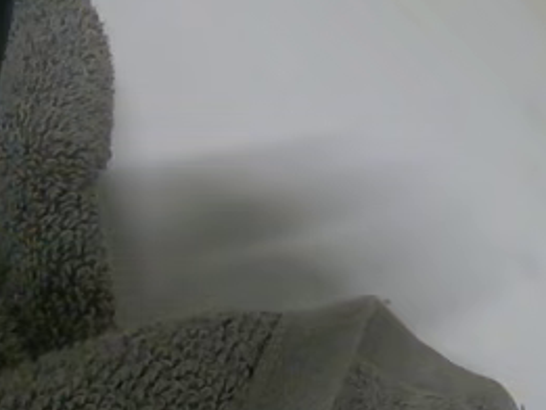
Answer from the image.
How far off is the spot at (323, 155) from whoever took this picture? Roughly is fine. Tell me briefly.
Answer: 363 millimetres, roughly.
What distance is the spot at (220, 63) from the camera at? Roughly is fine. Tell me briefly.
Answer: The spot at (220, 63) sits about 360 millimetres away.
Let me know the depth of the spot at (249, 285). Roughly is fine. Tell me briefly.
Answer: Roughly 315 millimetres from the viewpoint.
Determine whether the spot at (438, 201) is positioned at a distance of less than 600 millimetres from the camera.
Answer: Yes
What's the 3D distance the spot at (229, 185) to the spot at (266, 174)? Roughly is fine. Tell me briefly.
Answer: Roughly 19 millimetres in a straight line.
What is the direct line distance between the spot at (323, 155) and the spot at (220, 63)? Roughly is fine. Tell me briefly.
Answer: roughly 59 millimetres
